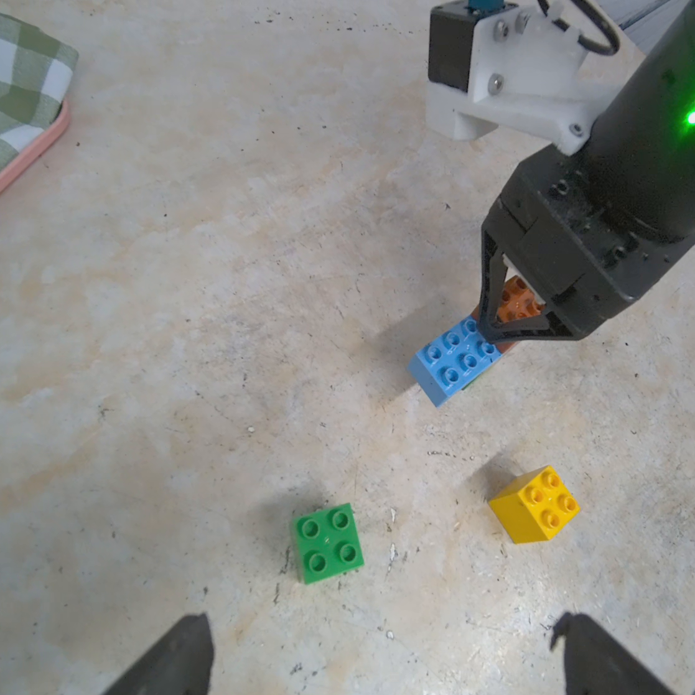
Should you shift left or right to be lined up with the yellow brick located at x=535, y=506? right
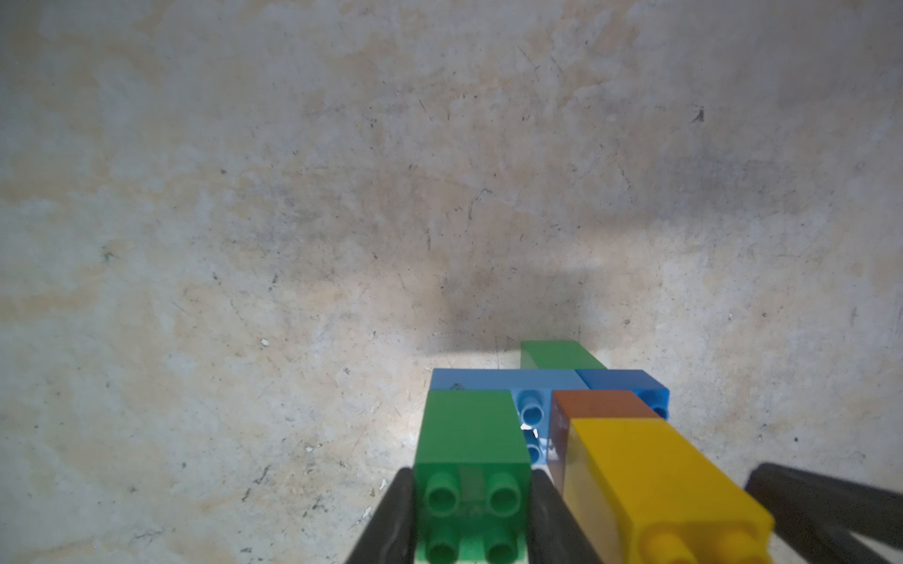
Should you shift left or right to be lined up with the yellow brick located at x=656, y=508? right
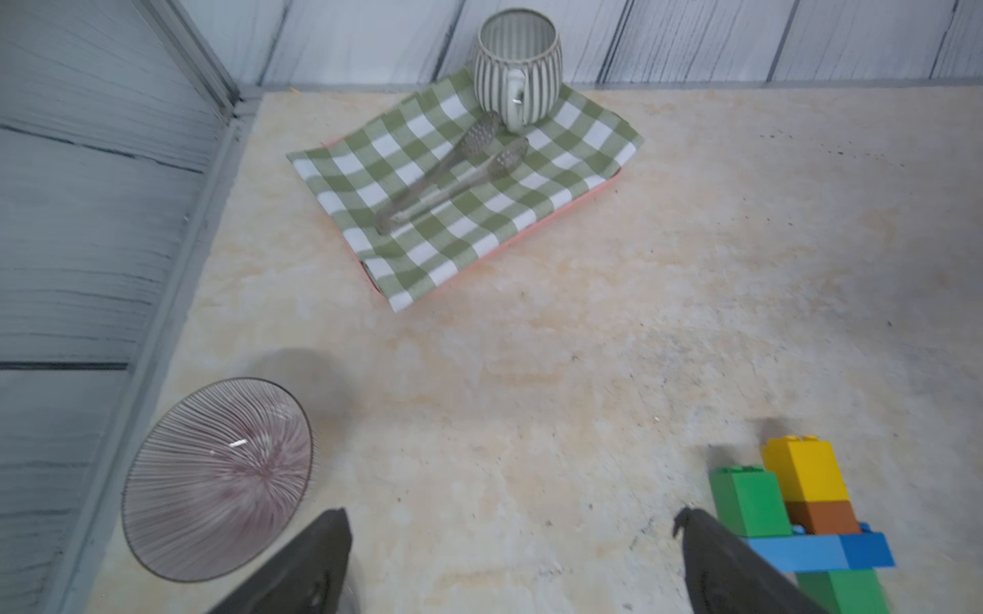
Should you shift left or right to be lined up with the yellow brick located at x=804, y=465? right
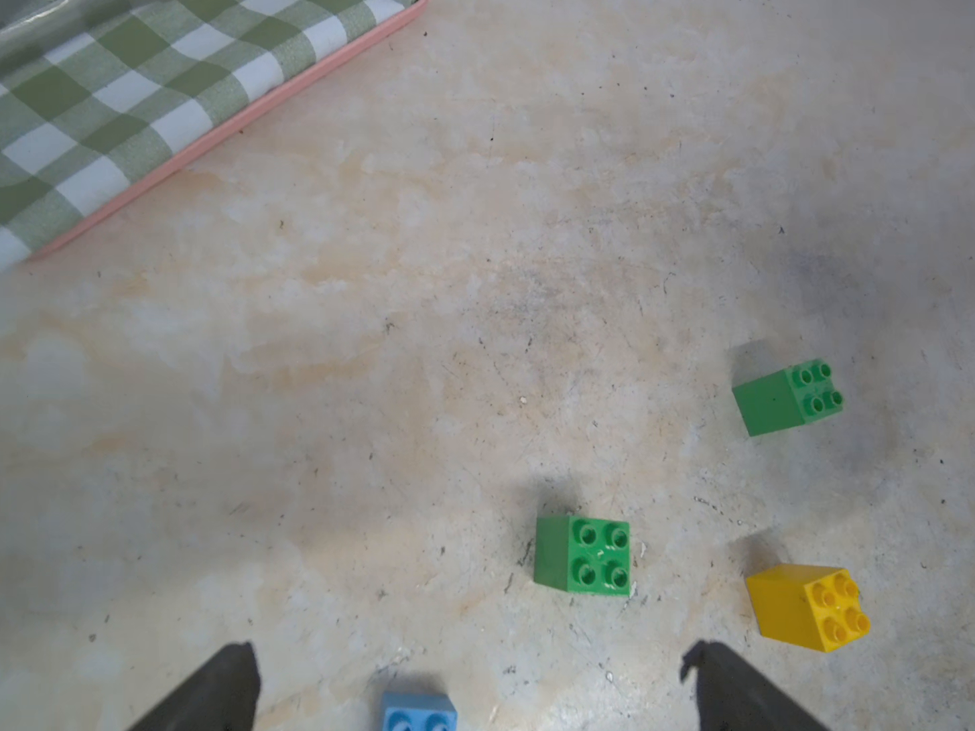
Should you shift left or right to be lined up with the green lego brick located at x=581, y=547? right
